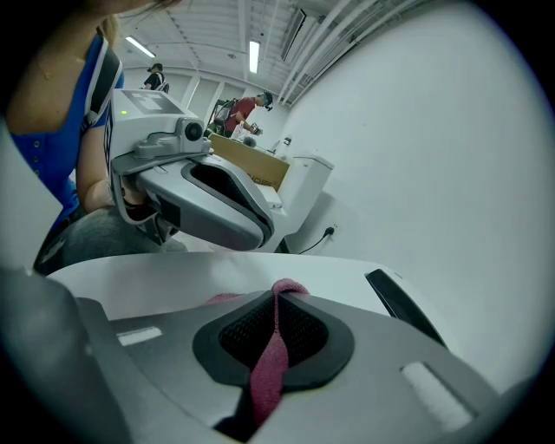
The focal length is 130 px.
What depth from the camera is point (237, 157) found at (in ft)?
2.864

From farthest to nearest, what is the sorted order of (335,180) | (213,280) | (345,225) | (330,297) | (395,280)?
(335,180) > (345,225) > (395,280) > (330,297) > (213,280)

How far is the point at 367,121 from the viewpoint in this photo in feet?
1.801

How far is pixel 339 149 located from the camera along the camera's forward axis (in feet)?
2.445

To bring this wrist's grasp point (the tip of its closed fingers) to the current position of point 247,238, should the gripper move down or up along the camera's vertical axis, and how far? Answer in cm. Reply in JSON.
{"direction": "up", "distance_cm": 4.6}

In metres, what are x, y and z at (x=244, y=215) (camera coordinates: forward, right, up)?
(0.082, -0.021, 0.007)

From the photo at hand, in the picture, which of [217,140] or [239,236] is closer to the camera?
[239,236]

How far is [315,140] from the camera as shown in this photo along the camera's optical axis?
1.132 metres

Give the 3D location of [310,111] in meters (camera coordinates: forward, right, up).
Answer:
(1.556, 0.481, 1.714)

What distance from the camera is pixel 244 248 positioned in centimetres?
8.2

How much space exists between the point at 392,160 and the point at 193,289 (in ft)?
2.308

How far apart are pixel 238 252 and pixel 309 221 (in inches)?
28.85

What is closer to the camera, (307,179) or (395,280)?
(395,280)

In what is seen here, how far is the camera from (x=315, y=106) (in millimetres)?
1412

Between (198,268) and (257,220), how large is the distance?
99mm

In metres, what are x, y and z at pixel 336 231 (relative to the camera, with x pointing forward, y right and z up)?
(0.608, 0.289, -0.025)

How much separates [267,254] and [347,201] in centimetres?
56.5

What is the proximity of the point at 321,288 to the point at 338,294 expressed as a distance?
0.025 m

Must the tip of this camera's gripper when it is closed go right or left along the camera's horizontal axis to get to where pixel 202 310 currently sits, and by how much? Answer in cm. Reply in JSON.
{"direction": "left", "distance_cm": 3.5}

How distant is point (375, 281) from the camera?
179 mm

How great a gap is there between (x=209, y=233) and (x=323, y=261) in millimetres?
184

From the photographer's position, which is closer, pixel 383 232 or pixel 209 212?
pixel 209 212

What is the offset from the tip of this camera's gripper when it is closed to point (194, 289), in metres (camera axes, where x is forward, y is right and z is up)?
(0.000, -0.073, -0.008)

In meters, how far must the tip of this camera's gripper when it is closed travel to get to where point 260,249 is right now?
0.677

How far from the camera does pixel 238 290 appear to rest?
12.2 centimetres

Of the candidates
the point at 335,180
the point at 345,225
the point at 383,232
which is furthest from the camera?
the point at 335,180

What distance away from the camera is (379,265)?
0.237 metres
